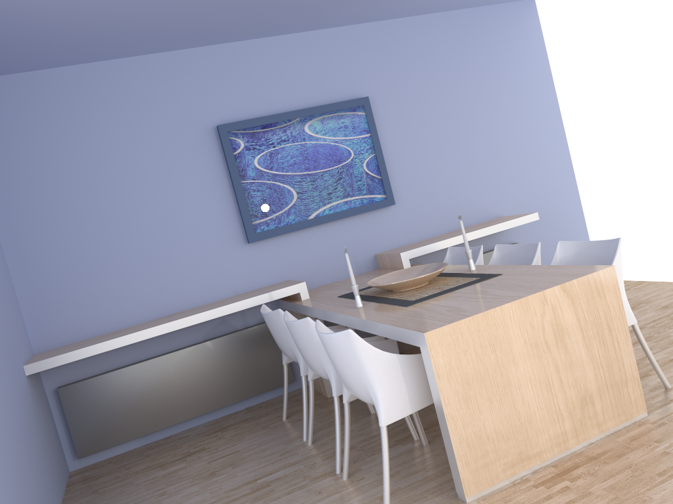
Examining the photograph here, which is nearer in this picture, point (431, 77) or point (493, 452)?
point (493, 452)

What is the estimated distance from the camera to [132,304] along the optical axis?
4133 millimetres

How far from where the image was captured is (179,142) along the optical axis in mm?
4262

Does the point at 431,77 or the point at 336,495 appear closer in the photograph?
the point at 336,495

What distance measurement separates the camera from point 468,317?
236 cm

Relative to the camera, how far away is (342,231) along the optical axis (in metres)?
4.68

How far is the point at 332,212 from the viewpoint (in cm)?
459

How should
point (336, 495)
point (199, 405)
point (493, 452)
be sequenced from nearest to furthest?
point (493, 452)
point (336, 495)
point (199, 405)

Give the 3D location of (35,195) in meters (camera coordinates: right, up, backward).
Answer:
(-2.03, 0.38, -3.93)

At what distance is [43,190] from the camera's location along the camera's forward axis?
395 cm

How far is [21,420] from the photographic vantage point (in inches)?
121

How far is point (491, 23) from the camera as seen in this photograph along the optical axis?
205 inches

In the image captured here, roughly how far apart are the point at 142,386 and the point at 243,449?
980 mm

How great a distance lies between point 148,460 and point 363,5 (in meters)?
3.55

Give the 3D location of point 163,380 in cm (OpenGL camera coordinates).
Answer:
(-122, -91, -412)

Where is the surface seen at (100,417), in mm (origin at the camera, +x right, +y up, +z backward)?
(-1610, -1126, -3971)

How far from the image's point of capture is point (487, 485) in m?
2.38

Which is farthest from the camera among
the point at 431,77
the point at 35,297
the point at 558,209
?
the point at 558,209

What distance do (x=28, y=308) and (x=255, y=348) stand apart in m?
1.57

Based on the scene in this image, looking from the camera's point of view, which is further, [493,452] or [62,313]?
[62,313]

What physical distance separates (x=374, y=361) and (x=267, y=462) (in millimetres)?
1269

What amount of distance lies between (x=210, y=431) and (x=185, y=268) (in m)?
1.17

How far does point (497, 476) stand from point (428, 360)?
58cm
